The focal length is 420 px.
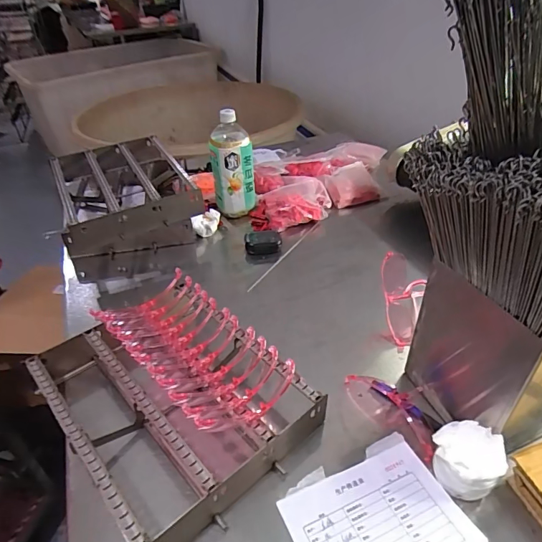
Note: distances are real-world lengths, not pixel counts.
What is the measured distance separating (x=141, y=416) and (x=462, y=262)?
41.8 cm

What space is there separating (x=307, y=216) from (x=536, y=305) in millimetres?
598

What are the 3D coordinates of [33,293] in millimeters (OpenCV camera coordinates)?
(-598, 57, 1046)

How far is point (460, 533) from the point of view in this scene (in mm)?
428

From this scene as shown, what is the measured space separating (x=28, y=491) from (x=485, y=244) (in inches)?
49.17

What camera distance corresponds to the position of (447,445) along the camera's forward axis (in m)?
0.45

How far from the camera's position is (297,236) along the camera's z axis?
0.94m

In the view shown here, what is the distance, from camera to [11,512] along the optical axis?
3.474ft

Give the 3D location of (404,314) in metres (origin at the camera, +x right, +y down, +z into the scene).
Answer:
(0.211, 0.068, 0.662)

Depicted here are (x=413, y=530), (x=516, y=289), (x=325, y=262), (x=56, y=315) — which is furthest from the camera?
(x=56, y=315)

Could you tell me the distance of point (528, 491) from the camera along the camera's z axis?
1.480 ft

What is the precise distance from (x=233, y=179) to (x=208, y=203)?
0.407 feet

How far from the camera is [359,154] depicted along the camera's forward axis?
3.811 feet

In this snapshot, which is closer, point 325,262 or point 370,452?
point 370,452

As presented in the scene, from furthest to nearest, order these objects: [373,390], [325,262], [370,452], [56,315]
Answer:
1. [56,315]
2. [325,262]
3. [373,390]
4. [370,452]

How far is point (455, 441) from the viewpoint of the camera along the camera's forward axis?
45.7 centimetres

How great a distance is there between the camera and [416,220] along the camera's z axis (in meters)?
1.09

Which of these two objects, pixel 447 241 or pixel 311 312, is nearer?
pixel 447 241

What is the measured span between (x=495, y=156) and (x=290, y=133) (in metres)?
1.12

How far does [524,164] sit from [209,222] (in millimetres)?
643

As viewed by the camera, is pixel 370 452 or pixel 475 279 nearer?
pixel 475 279

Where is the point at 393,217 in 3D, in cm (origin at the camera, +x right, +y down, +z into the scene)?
(31.4, -13.7, 108.7)

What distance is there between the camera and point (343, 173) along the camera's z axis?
3.639 ft
